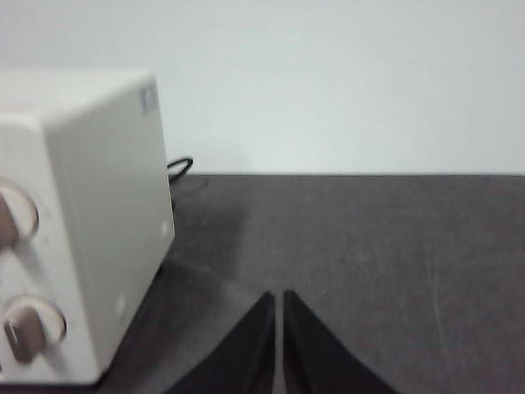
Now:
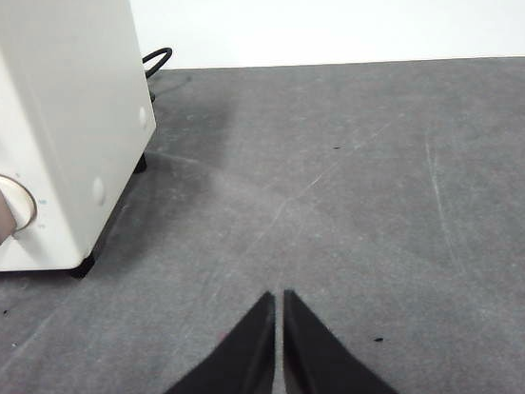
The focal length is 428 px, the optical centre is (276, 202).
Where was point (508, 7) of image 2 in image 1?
[500, 131]
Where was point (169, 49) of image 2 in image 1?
[190, 160]
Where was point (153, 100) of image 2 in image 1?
[174, 207]
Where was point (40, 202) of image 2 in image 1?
[70, 322]
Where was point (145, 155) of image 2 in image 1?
[163, 264]
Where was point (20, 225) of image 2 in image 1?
[49, 343]
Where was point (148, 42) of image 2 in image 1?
[171, 150]
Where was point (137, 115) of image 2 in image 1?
[159, 230]
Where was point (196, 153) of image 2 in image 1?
[209, 261]
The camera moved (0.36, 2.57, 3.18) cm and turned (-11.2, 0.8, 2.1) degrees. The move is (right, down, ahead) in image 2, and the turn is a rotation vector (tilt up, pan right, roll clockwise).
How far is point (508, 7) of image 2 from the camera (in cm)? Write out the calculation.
Same point in image 1: (500, 131)
Lens distortion: small
Without the rotation = (500, 131) rotated by (11.2, -0.8, -2.1) degrees = (500, 33)
Disparity in y = 33 - 7 = 26 px
Pixels from centre = 33 - 202 = -169 px
Depth = (focal length * move down - pixels from centre * move ahead) / disparity = (428 * 2.57 - (-169) * 3.18) / 26 = (1099.96 - (-537.42)) / 26 = 1637.38 / 26 = 63.0 cm
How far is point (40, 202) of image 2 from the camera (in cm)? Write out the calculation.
Same point in image 1: (70, 322)
Lens distortion: small
Without the rotation = (70, 322) rotated by (11.2, -0.8, -2.1) degrees = (73, 243)
Disparity in y = 243 - 202 = 41 px
Pixels from centre = 243 - 202 = 41 px
Depth = (focal length * move down - pixels from centre * move ahead) / disparity = (428 * 2.57 - 41 * 3.18) / 41 = (1099.96 - 130.38) / 41 = 969.58 / 41 = 23.6 cm
